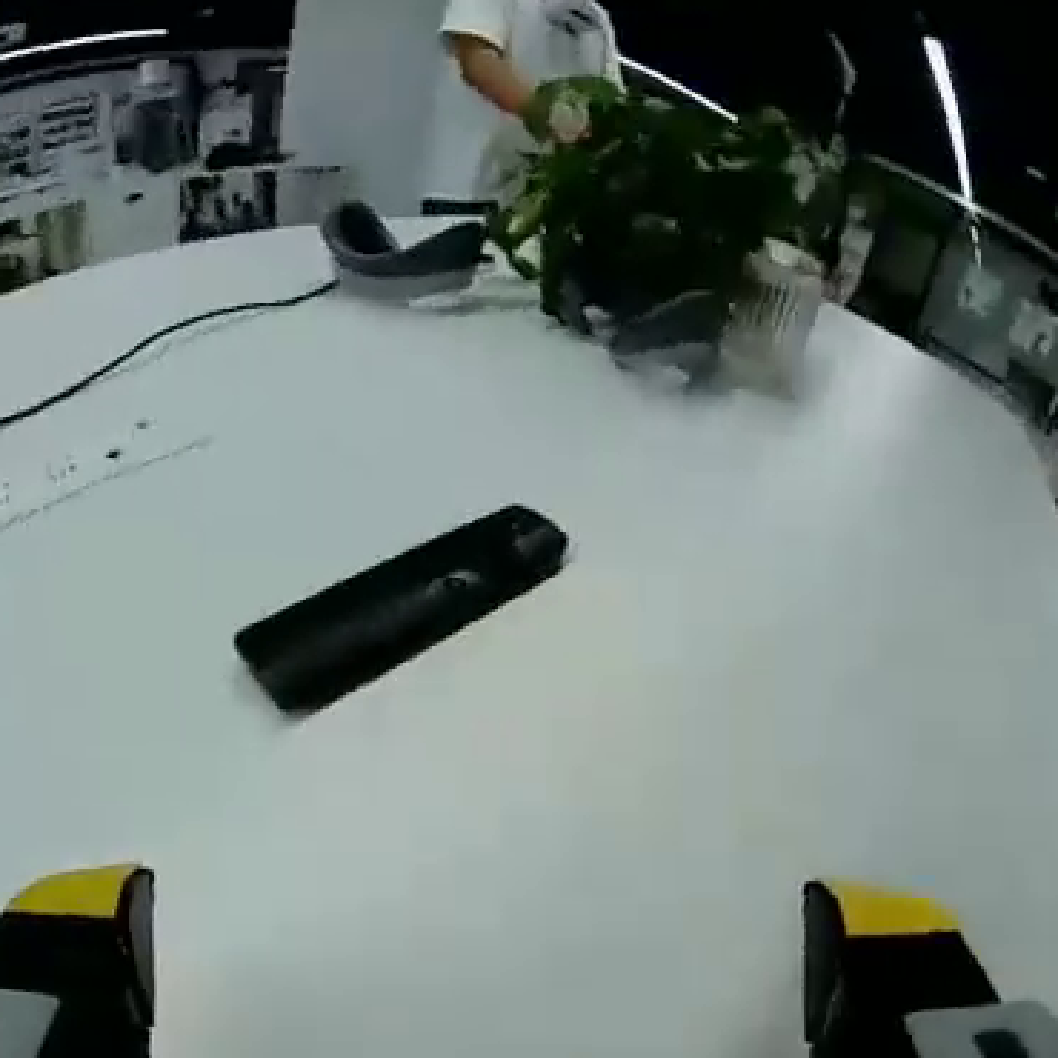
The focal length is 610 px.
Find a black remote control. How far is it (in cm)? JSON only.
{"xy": [401, 607], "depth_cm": 23.5}
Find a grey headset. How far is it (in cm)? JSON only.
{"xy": [398, 253], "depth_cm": 50.3}
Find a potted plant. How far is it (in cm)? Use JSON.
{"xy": [661, 204], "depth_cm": 45.2}
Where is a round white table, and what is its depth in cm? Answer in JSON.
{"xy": [684, 790], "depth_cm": 20.3}
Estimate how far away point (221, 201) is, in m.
2.070
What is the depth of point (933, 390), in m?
0.826
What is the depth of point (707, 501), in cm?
35.3
